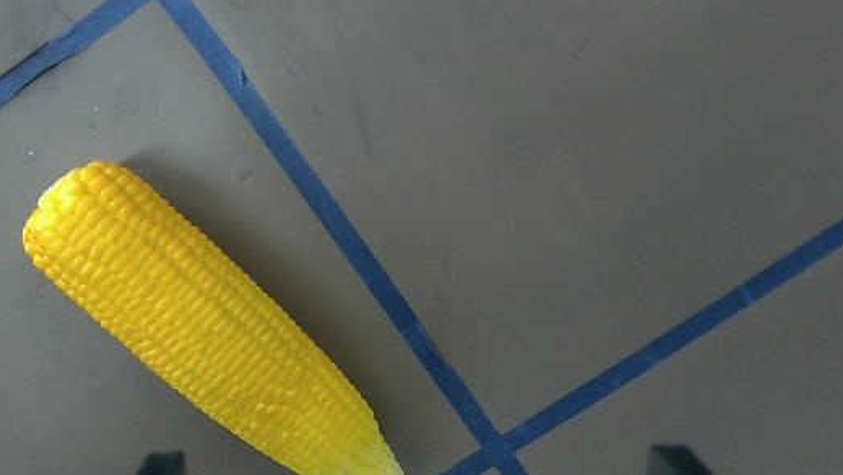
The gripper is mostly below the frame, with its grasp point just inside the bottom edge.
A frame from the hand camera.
am I lined up on the corn seen at (104, 235) to within 5 cm
(yes/no) -> no
Would a 20 cm advance of the TCP along its approach vector fall short of the corn seen at (104, 235)? (yes/no) -> no
